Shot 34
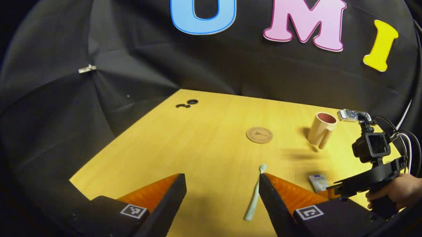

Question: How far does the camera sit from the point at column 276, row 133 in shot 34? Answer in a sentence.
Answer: I'd estimate 49.5 cm.

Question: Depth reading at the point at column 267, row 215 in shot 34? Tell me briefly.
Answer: Close to 24.0 cm.

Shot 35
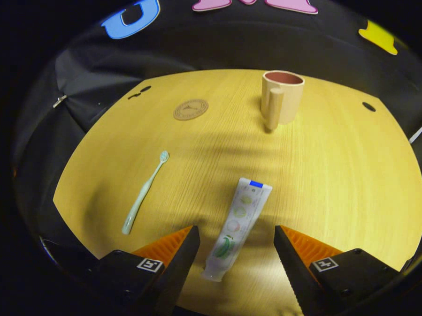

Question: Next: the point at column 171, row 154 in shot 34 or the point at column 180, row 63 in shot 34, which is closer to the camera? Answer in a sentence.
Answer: It's the point at column 171, row 154 in shot 34.

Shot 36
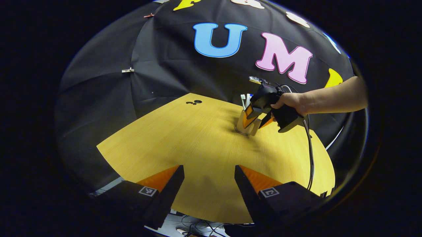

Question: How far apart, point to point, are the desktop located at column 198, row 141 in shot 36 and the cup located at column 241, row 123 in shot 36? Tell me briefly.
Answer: Straight line: 20.4 cm.

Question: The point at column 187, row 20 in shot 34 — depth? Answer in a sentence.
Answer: The depth is 50.1 cm.

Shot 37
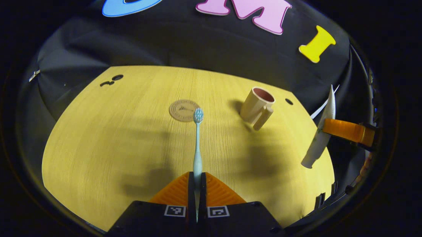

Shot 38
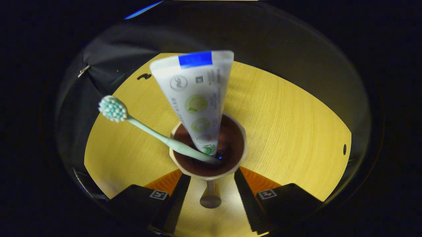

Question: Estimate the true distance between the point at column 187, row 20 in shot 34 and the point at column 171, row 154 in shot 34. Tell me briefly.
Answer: 57.3 cm or so.

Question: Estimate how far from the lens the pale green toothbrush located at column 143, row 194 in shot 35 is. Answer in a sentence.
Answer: The camera is 23.5 cm from the pale green toothbrush located at column 143, row 194 in shot 35.

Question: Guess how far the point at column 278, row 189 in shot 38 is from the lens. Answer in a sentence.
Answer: The camera is 5.7 cm from the point at column 278, row 189 in shot 38.

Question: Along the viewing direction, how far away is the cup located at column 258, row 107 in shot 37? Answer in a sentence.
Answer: The depth is 31.9 cm.

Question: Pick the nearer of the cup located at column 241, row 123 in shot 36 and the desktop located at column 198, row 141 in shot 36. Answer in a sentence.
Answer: The desktop is closer.

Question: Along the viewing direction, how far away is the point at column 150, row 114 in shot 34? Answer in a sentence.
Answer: The camera is 61.2 cm from the point at column 150, row 114 in shot 34.

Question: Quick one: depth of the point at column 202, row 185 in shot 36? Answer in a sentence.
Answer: It's about 21.5 cm away.

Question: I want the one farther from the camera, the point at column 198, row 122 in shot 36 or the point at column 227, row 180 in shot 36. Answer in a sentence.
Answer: That would be the point at column 198, row 122 in shot 36.

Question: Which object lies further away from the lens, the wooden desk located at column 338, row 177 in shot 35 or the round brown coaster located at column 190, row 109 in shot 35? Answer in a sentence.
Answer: That's the round brown coaster.

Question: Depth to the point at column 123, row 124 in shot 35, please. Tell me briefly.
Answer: Around 40.7 cm.

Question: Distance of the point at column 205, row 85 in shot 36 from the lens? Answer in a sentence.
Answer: I'd say 69.5 cm.

